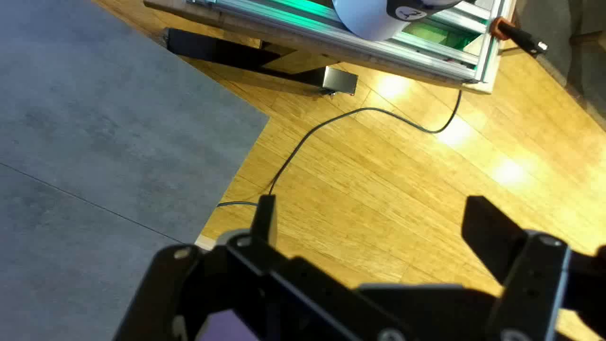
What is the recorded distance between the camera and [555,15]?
72.33 inches

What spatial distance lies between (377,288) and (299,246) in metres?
1.521

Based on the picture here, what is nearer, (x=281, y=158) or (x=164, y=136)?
(x=164, y=136)

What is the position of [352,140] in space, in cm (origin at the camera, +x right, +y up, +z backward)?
(21.8, 14.4, -157.8)

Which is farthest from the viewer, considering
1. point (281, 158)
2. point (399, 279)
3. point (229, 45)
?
point (399, 279)

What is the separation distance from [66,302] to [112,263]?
0.260ft

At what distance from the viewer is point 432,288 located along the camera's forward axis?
0.320 ft

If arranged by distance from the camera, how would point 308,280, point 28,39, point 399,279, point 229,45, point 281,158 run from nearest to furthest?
1. point 308,280
2. point 28,39
3. point 229,45
4. point 281,158
5. point 399,279

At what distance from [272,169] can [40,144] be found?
104.5 cm

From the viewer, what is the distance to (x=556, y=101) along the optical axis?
195.1cm

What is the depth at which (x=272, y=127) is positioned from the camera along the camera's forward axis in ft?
4.702

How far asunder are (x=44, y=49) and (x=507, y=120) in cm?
201.6

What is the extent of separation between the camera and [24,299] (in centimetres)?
46.7

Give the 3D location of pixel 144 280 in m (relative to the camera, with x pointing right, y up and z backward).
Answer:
(-0.045, -0.030, -0.097)

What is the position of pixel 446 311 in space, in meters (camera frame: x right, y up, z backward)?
(0.036, -0.035, -0.087)

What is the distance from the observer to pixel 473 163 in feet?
6.040

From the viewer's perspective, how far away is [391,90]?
1.577 m

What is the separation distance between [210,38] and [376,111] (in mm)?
795

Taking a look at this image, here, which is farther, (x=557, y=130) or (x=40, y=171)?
(x=557, y=130)

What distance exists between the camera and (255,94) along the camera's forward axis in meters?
1.383

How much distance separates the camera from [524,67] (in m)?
1.839

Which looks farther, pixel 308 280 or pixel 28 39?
pixel 28 39

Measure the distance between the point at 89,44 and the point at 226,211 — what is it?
3.424 feet
